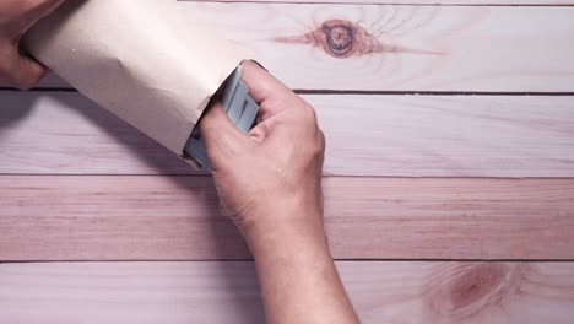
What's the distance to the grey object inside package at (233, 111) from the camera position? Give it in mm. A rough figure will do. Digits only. 772
